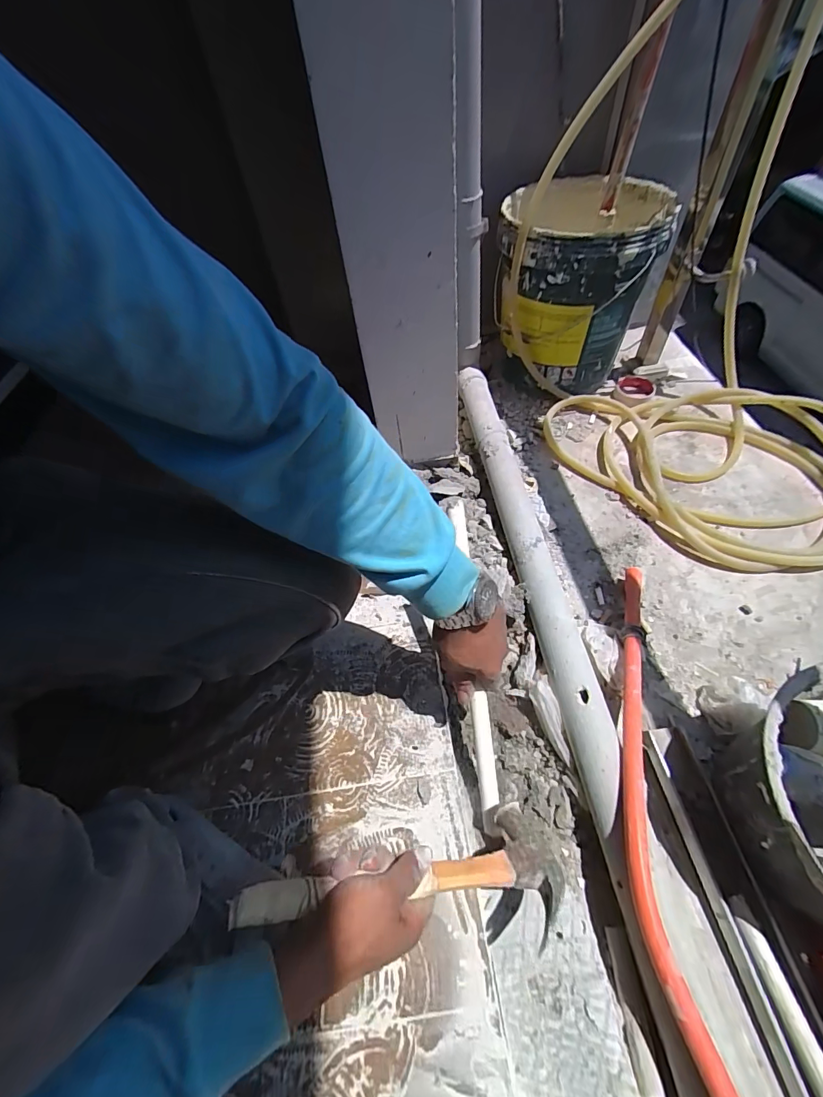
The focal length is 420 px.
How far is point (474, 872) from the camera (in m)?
0.343
